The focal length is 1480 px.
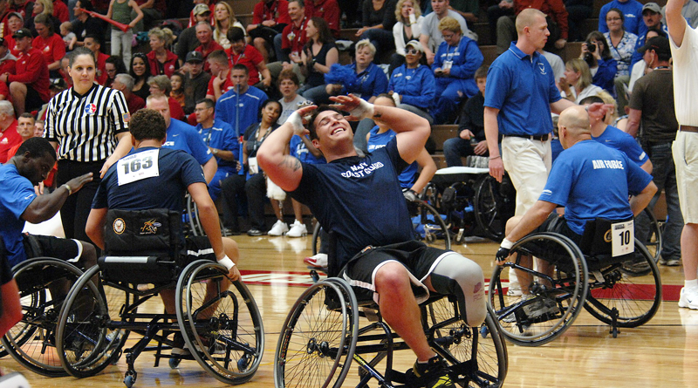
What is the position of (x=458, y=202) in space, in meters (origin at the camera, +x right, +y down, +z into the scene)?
(0.99, 0.08, 13.39)

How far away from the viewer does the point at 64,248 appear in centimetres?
718

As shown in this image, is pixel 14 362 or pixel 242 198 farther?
pixel 242 198

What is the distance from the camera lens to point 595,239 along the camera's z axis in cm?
709

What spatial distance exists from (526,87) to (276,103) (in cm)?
671

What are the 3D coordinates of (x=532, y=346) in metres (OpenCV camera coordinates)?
(0.89, 0.74, 7.15)

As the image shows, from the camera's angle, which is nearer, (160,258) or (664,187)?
(160,258)

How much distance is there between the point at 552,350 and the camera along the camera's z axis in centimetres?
699

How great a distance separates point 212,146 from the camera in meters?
16.0

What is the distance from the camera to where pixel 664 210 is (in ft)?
44.8

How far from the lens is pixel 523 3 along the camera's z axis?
53.0 feet

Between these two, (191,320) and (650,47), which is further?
(650,47)

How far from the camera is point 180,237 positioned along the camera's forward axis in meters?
6.24

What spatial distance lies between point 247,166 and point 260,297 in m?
6.44

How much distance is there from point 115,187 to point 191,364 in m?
1.05

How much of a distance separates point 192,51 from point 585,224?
13.3m

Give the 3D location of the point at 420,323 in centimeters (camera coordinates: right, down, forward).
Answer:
(25, 45, 513)

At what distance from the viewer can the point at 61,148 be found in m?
8.98

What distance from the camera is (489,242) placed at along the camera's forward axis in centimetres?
1368

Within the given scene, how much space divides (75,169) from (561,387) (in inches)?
160

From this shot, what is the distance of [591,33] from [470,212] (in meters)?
2.25

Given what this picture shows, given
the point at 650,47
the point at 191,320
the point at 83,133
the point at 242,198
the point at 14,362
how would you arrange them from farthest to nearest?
1. the point at 242,198
2. the point at 650,47
3. the point at 83,133
4. the point at 14,362
5. the point at 191,320

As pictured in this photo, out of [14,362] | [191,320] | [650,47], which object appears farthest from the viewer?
[650,47]
